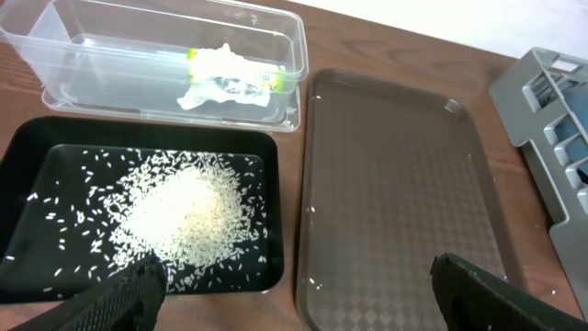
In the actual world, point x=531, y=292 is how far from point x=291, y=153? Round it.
approx. 0.37 metres
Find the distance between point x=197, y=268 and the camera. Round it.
approx. 0.31 metres
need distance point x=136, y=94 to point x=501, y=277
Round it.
approx. 0.52 metres
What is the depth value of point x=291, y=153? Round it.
approx. 0.42 metres
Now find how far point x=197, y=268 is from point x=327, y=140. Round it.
approx. 0.25 metres
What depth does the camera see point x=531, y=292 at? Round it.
approx. 0.39 metres
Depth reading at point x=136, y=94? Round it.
approx. 0.37 metres
